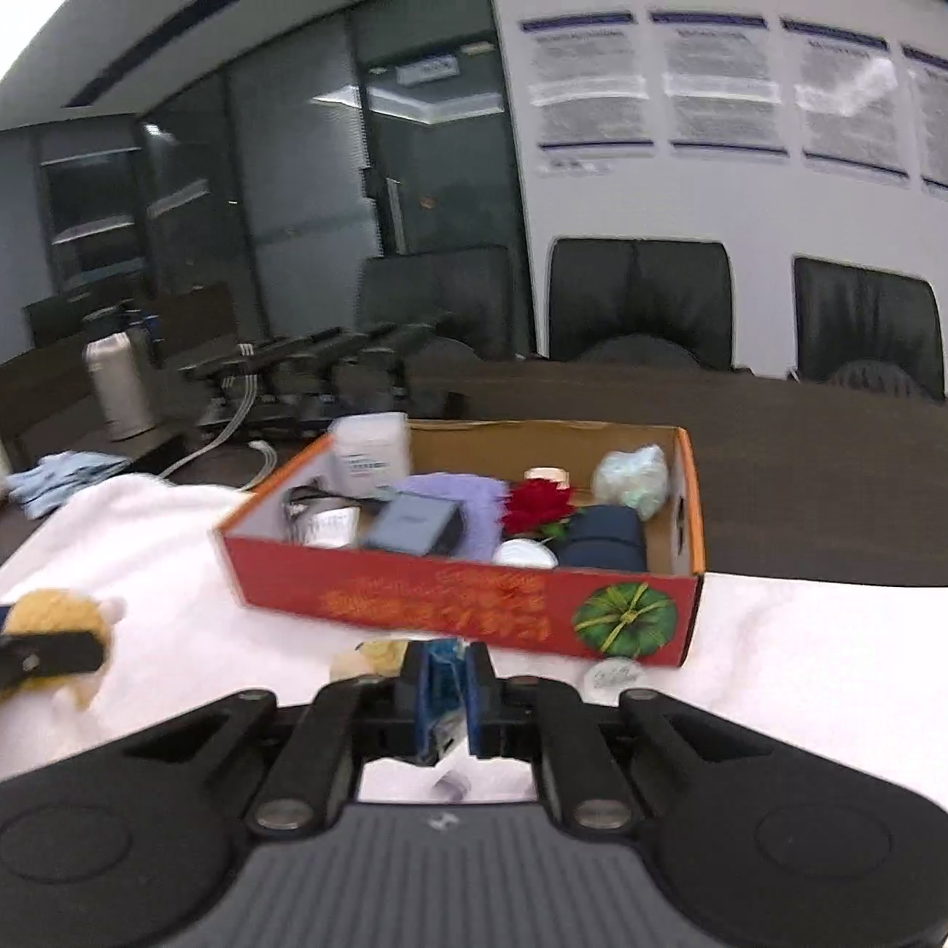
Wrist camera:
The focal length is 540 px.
Prompt: The red flower @ x=534, y=504 less wide than 2.6 cm? Write 1 for yes and 0 for no.
Response: 0

Prompt: What's nearer the camera in this picture, the red flower @ x=534, y=504 or the white cloth @ x=830, y=682?
Response: That would be the white cloth.

Prompt: Straight-line distance, the white cloth @ x=830, y=682 to the red box @ x=639, y=617? I need it in centimetres. No need to be exact.
Response: It comes to 13 cm.

Prompt: What depth would a depth sensor at the camera report for the red box @ x=639, y=617? I need it in centimetres. No need to be exact.
Response: It's about 28 cm away.

